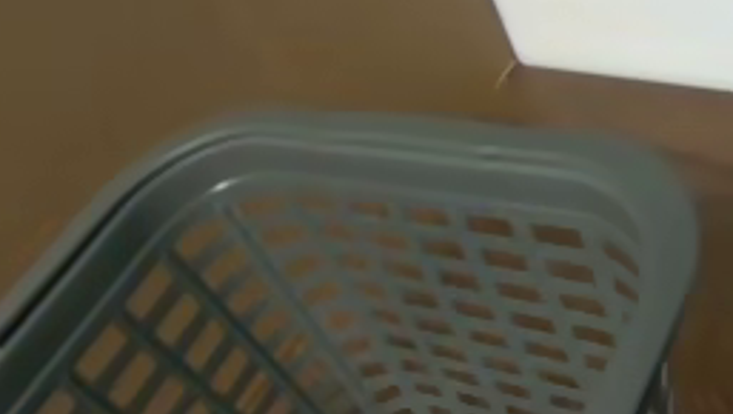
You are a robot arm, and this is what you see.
| depth reading for the basket located at (491, 229) (centimeters) | 42.8 |
| farther target (the point at (375, 61), the point at (106, 258)) | point at (375, 61) |
| estimated 3D distance, the point at (634, 244) to the basket located at (491, 229) (centimeters) | 10.6 |
| 3D distance between the point at (106, 258) and the point at (549, 72) (centimeters) | 52.1 |
| more distant: the point at (32, 209) or the point at (549, 72) | point at (549, 72) |
